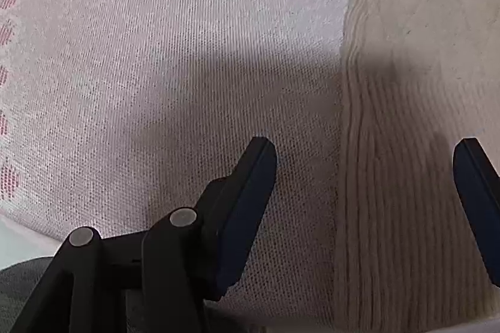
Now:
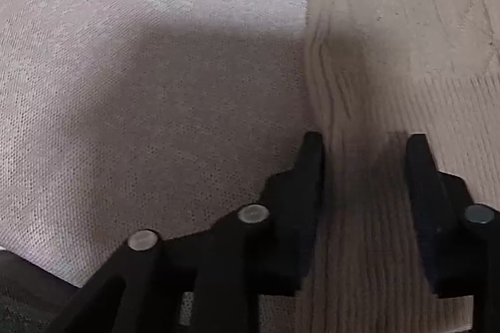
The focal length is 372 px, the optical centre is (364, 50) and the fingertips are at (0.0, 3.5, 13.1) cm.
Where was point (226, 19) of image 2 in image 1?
[272, 37]
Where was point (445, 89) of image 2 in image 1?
[475, 93]
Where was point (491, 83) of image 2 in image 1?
out of view
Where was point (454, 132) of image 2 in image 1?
[484, 133]
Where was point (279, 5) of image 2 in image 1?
[320, 23]
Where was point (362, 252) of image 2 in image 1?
[394, 243]
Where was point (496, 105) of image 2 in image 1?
out of view
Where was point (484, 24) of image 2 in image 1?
out of view
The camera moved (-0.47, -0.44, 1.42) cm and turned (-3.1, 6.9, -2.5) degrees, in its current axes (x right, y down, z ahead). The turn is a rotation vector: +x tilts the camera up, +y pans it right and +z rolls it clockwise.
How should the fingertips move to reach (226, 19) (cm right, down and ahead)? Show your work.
In image 1: (272, 37)
Lens distortion: small
Without the rotation = (272, 37) rotated by (3.1, -6.9, 2.5) degrees = (223, 11)
Parallax in y = 11 − 19 = -8 px, too small to triangulate
Depth by eye ≈ 13.6 cm
Right of the camera ≈ -5.3 cm
Down from the camera ≈ -1.2 cm
From the fingertips = (right, down, depth) − fingertips = (-5.3, -1.2, 13.6) − (0.0, 3.5, 13.1) = (-5.3, -4.7, 0.5) cm
If I closed now, would that point be between the fingertips? no
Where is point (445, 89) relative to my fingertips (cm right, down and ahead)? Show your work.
In image 1: (475, 93)
Lens distortion: too large to triangulate
Depth by eye ≈ 15.0 cm
Right of the camera = (x − centre x) × depth ÷ focal length = (445 − 364) × 15.0 ÷ 372 = 3.3 cm
Down from the camera = (y − centre y) × depth ÷ focal length = (89 − 50) × 15.0 ÷ 372 = 1.6 cm
From the fingertips = (right, down, depth) − fingertips = (3.3, 1.6, 15.0) − (0.0, 3.5, 13.1) = (3.3, -1.9, 1.9) cm
If I closed now, would that point be between the fingertips? no
